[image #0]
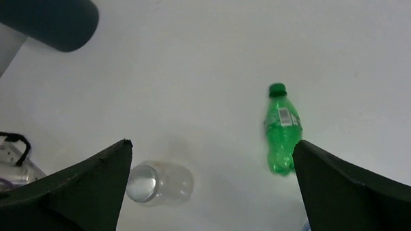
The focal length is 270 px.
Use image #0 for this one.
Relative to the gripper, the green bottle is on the right.
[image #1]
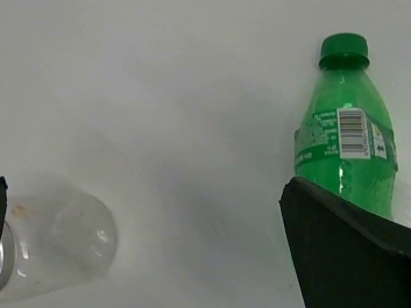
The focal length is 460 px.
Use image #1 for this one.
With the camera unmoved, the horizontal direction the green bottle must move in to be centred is left.
